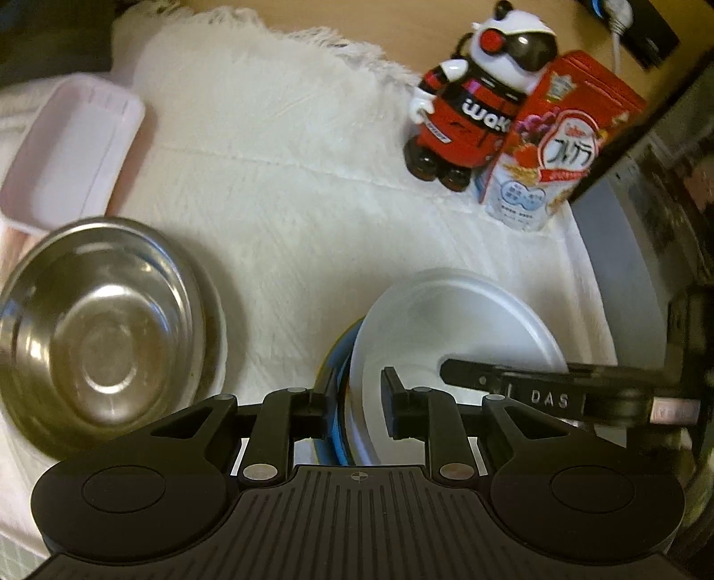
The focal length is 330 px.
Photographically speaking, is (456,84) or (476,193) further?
(476,193)

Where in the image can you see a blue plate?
(340, 428)

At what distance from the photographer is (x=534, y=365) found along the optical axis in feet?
0.593

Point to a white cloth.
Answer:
[312, 187]

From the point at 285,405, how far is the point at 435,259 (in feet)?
0.906

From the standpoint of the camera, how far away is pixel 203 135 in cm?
29.9

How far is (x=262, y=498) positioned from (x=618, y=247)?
479mm

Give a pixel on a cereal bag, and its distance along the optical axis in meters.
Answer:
(552, 147), 0.293 meters

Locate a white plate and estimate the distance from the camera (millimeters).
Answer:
[455,321], 201 millimeters

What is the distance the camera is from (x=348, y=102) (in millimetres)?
349

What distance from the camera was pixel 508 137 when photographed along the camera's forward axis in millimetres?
297

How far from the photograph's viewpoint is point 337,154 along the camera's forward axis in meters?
0.350

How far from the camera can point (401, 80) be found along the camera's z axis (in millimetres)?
358

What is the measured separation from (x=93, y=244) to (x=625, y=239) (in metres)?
0.571

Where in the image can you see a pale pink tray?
[67, 151]

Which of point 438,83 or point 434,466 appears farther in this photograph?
point 438,83

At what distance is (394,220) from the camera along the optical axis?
0.342 m

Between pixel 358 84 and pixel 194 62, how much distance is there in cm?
19.8

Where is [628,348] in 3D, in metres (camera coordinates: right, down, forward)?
(0.333, 0.070, 0.307)

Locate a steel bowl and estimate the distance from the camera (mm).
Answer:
(102,331), 200 mm

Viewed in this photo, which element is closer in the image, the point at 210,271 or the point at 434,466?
the point at 434,466

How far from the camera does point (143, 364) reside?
20.5 centimetres

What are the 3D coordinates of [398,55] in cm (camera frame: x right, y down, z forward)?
(4.9, -29.7, 33.8)
